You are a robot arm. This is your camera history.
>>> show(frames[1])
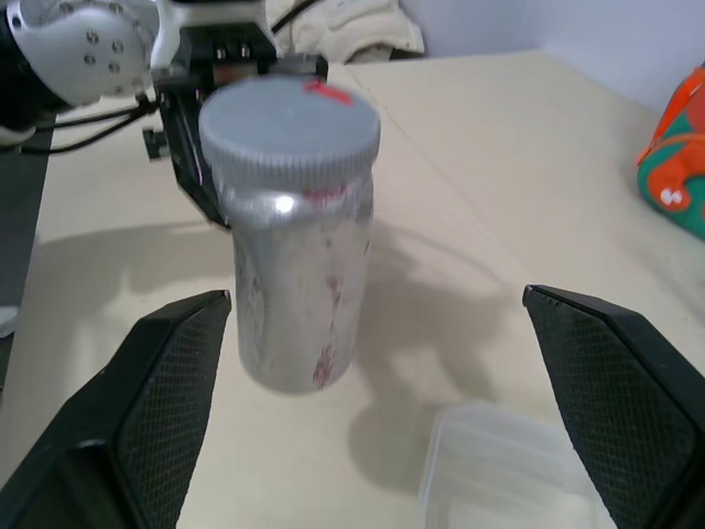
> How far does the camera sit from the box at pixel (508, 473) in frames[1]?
approximately 26.0 centimetres
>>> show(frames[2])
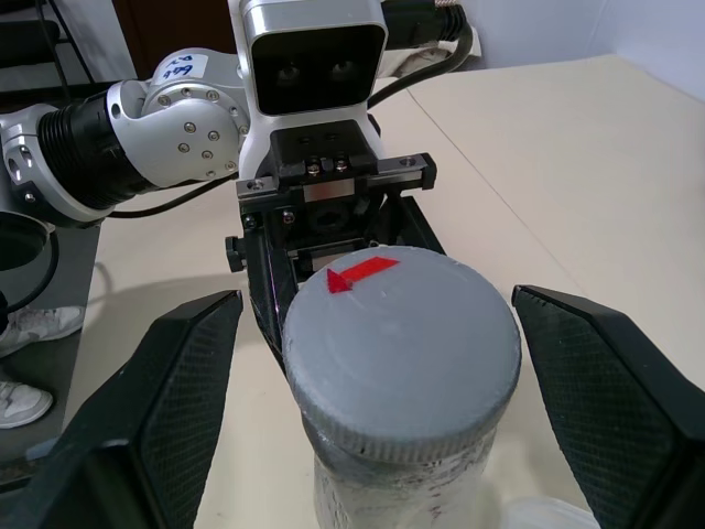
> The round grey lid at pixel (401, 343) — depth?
approximately 8.4 centimetres
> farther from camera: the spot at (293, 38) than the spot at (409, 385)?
yes
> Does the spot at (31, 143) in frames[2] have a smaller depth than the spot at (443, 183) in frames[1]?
yes
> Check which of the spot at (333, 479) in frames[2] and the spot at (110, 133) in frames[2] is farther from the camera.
the spot at (110, 133) in frames[2]
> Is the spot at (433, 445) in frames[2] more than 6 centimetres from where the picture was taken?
yes
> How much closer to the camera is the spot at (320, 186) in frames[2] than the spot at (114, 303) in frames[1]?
17.8 centimetres
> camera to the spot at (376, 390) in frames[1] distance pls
approximately 29.6 centimetres
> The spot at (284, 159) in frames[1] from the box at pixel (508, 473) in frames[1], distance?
approximately 24.5 centimetres
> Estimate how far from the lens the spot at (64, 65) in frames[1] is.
approximately 22.7 centimetres
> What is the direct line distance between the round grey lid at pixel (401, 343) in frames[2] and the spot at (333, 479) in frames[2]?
approximately 3.9 centimetres
